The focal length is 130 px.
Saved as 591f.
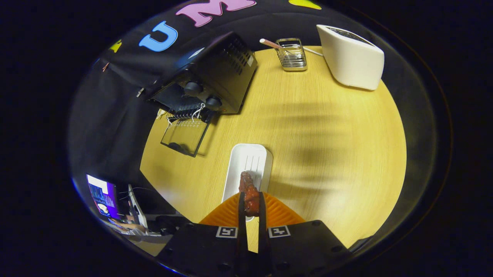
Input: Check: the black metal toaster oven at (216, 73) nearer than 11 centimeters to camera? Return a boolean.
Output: false
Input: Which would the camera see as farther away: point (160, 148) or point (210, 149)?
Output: point (160, 148)
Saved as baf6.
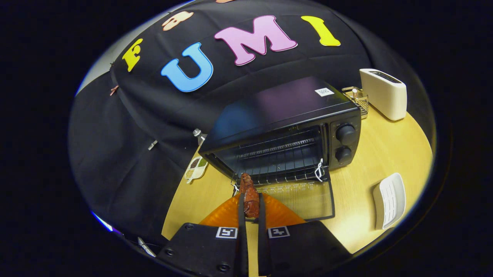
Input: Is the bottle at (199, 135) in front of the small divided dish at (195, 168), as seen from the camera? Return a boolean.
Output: true
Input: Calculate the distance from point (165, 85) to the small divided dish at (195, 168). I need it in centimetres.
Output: around 64.3 centimeters
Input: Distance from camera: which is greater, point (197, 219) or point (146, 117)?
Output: point (146, 117)
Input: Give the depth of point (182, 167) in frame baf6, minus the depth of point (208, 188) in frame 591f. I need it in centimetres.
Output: 68.4 centimeters
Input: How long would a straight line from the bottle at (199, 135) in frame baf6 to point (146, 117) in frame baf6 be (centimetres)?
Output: around 73.2 centimeters
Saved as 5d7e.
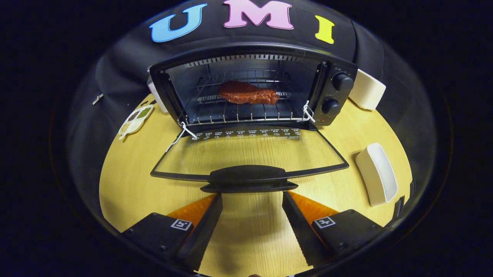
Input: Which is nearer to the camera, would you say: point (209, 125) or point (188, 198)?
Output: point (188, 198)
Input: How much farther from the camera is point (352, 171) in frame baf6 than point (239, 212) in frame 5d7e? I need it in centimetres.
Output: 7.2 centimeters
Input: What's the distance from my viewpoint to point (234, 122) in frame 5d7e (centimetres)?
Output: around 25.5 centimeters
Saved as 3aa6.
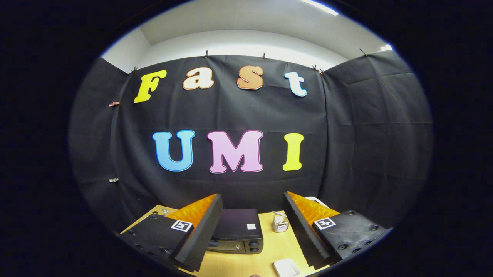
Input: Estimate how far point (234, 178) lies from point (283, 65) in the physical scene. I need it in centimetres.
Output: around 109.4 centimeters
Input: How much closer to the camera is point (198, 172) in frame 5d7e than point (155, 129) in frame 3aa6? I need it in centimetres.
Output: 48.7 centimeters
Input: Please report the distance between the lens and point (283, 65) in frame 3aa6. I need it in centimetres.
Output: around 83.8 centimeters
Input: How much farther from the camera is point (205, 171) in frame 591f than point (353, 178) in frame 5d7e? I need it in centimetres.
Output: 15.5 centimeters
